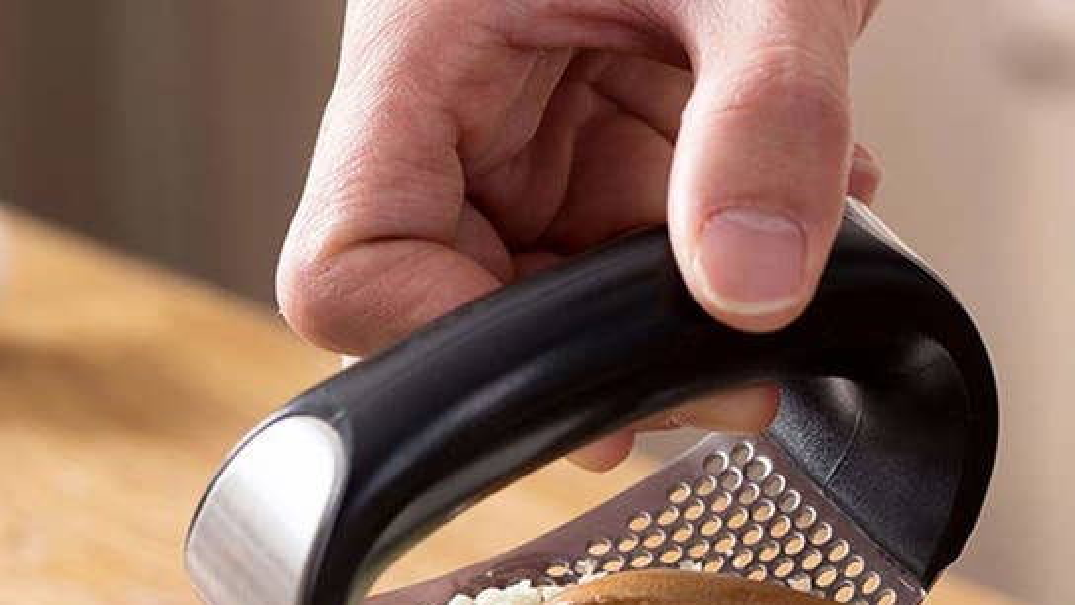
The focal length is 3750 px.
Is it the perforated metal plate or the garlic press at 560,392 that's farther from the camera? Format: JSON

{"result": "perforated metal plate"}

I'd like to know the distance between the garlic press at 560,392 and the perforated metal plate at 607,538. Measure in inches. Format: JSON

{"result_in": 3.0}

